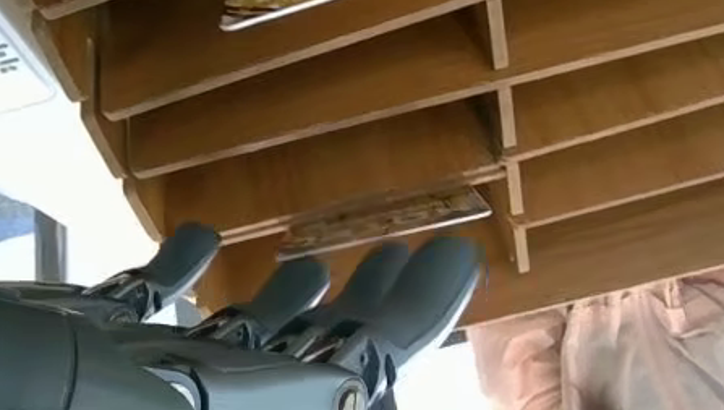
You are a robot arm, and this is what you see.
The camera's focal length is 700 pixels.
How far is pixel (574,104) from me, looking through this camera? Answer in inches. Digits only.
7.3

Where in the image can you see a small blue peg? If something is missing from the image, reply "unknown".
unknown

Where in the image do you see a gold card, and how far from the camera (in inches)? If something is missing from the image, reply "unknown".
(381,219), 7.4 inches

